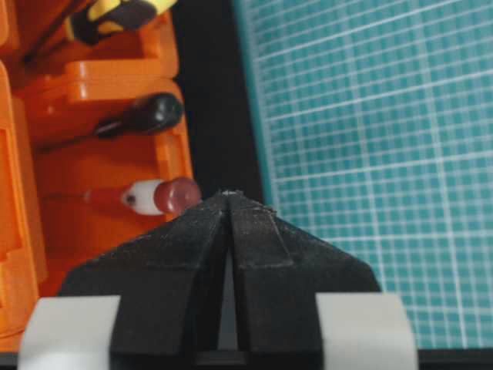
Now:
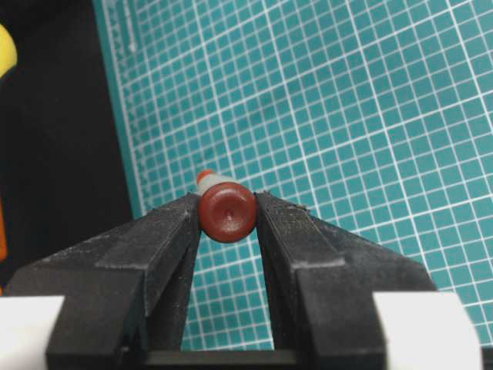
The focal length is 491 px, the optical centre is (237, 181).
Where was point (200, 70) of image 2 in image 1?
out of view
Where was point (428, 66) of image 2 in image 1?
out of view
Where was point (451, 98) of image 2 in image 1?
out of view
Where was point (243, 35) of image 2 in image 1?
out of view
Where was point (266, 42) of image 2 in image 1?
out of view
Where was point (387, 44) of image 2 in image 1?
out of view
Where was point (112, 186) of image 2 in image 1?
[228, 35]
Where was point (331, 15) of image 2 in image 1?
out of view
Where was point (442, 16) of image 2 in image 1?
out of view
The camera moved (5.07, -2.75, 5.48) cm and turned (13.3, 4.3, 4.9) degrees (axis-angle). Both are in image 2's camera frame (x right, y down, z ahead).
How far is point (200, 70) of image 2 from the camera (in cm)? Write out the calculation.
Match in image 1: out of view, so can't triangulate
Estimated depth ≈ 34.9 cm
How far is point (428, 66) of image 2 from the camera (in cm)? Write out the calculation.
Match in image 1: out of view, so can't triangulate
Estimated depth ≈ 26.8 cm
